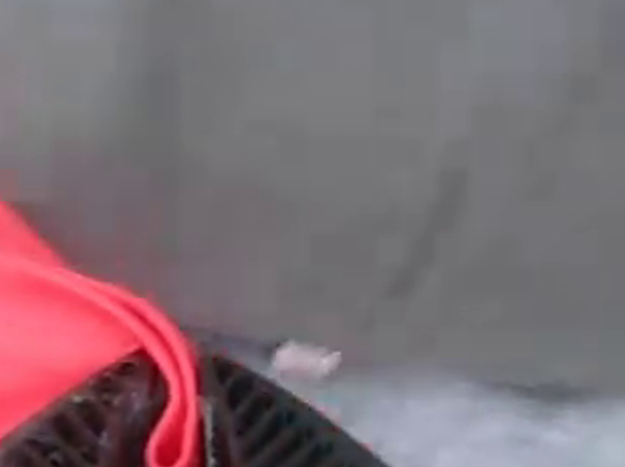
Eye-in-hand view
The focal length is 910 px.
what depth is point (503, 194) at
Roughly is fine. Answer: roughly 22 centimetres
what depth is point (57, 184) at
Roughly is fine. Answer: roughly 19 centimetres
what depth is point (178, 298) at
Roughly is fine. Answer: roughly 20 centimetres
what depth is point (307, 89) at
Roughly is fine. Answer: roughly 20 centimetres
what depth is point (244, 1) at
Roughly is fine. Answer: roughly 20 centimetres
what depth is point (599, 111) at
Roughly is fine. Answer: roughly 23 centimetres
